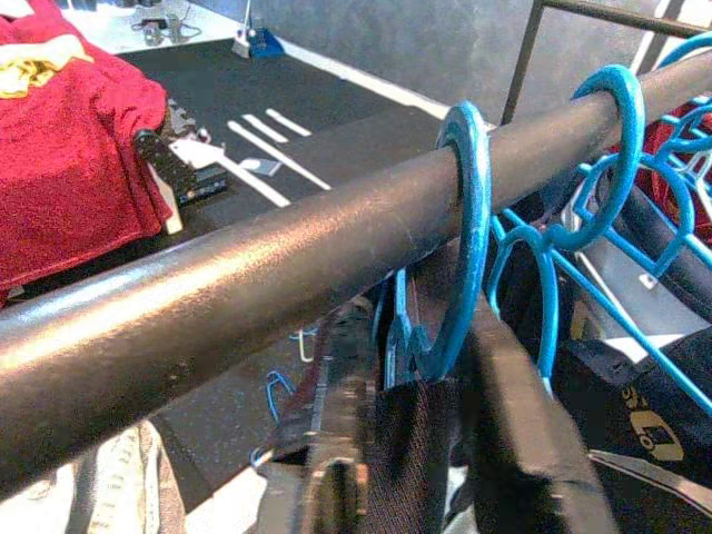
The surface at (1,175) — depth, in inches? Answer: I'd say 33.2 in.
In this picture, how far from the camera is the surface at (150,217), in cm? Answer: The surface at (150,217) sits about 104.6 cm away.
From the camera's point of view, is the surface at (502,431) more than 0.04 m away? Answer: yes
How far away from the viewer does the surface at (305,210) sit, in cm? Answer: That's 7.6 cm.
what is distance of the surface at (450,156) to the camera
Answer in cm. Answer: Depth: 8.9 cm.
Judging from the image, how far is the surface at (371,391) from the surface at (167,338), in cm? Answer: My estimate is 3.4 cm.
